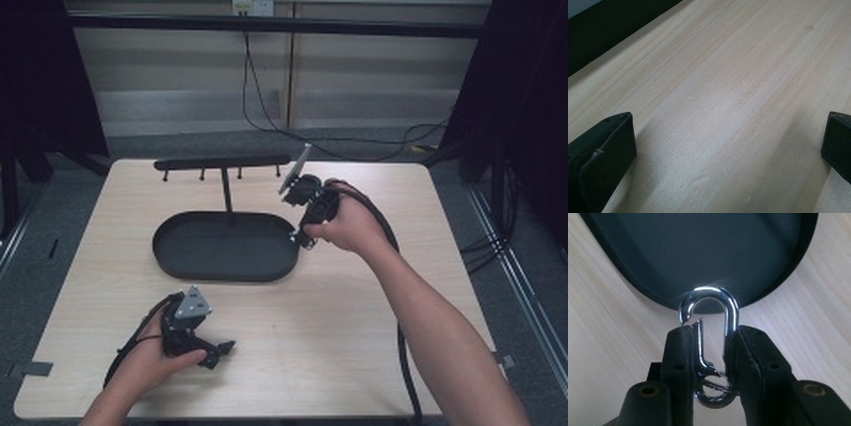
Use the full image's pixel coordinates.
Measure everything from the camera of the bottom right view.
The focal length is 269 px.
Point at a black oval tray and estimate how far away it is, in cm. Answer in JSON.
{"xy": [800, 253], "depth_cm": 19.3}
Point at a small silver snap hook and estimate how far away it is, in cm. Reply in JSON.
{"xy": [710, 345], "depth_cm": 21.8}
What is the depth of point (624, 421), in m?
0.061
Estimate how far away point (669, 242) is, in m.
0.211
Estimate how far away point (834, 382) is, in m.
0.219
